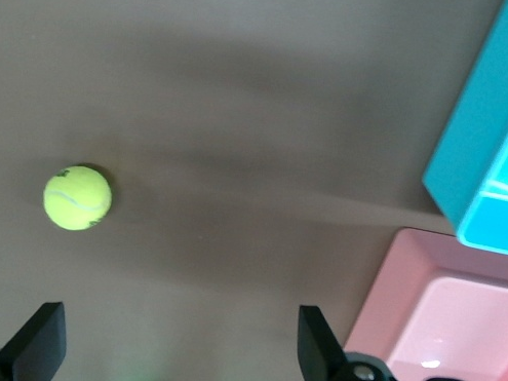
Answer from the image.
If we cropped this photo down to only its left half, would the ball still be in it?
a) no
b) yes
b
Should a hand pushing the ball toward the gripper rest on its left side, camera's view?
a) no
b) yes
b
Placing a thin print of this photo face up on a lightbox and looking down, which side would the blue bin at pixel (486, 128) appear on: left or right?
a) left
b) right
b
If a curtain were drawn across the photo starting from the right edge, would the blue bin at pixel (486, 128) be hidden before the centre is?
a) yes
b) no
a
